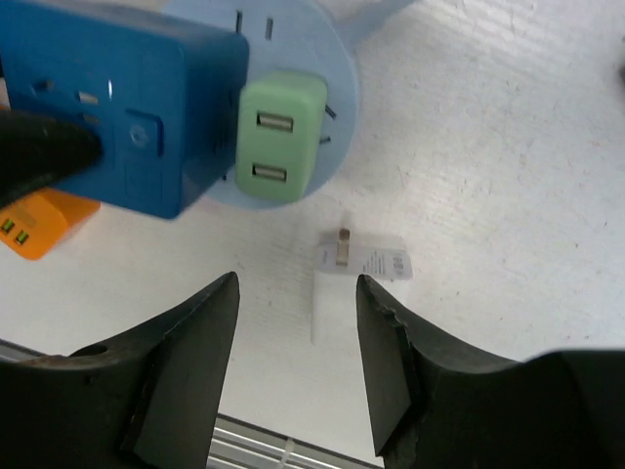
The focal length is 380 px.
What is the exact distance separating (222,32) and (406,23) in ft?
0.28

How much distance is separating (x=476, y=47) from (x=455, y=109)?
28 millimetres

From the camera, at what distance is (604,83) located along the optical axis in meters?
0.17

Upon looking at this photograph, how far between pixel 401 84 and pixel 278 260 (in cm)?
12.4

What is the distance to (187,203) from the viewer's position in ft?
0.44

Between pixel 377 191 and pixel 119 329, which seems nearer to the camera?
pixel 377 191

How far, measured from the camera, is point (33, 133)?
0.347 feet

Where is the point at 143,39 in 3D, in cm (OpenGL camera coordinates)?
(-4.8, 5.6, -10.6)

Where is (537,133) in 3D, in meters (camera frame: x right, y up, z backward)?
(0.111, 0.053, -0.187)

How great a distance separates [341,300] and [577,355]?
179 mm

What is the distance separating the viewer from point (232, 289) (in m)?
0.14

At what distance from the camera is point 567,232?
0.686 ft

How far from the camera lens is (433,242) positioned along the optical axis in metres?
0.22

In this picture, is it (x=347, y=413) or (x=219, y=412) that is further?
(x=219, y=412)

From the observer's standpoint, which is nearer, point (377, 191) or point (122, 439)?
point (122, 439)

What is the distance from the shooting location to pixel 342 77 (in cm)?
16.0

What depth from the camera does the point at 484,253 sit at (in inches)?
8.73

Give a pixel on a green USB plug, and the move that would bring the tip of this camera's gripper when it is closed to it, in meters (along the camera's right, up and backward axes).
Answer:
(280, 149), offset (-0.005, 0.048, 0.019)

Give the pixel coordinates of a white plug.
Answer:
[356,269]
